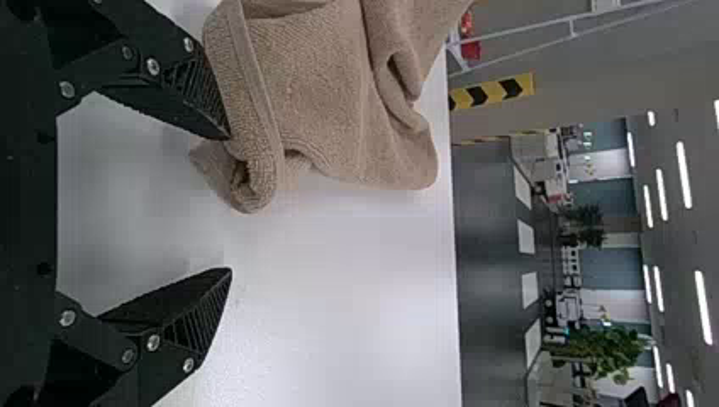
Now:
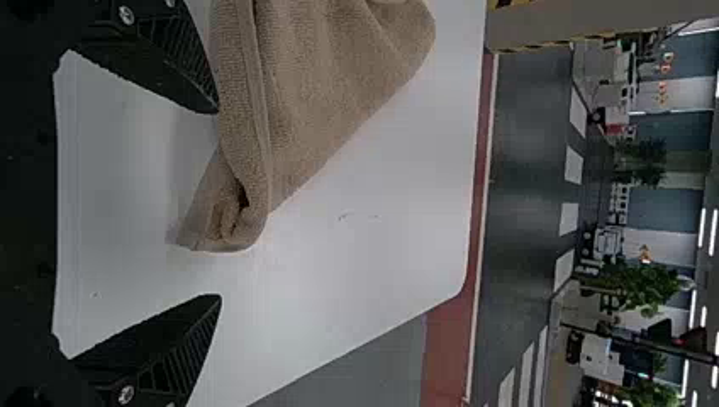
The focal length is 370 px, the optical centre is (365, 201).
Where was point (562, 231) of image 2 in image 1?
[525, 303]
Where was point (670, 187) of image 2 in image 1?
[612, 247]
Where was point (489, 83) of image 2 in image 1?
hidden
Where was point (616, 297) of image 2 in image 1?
[586, 365]
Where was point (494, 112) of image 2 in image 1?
hidden
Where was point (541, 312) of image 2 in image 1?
[519, 393]
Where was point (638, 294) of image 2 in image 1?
[607, 359]
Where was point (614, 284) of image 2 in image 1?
[582, 351]
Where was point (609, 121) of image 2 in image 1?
[550, 192]
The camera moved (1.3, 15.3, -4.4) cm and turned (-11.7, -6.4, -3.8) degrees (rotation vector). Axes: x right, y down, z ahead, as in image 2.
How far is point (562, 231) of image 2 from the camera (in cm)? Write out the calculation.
Same point in image 1: (525, 303)
Lens distortion: small
Without the rotation = (525, 303) rotated by (11.7, 6.4, 3.8) degrees = (565, 240)
Shift in y = 240 - 231 = 9 px, too small to triangulate
Depth by eye: about 604.3 cm
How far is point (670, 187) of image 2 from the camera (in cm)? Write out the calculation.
Same point in image 1: (612, 247)
Lens distortion: small
Without the rotation = (612, 247) rotated by (11.7, 6.4, 3.8) degrees = (673, 191)
Shift in y = 191 - 187 = 4 px, too small to triangulate
Depth by eye: about 1045.4 cm
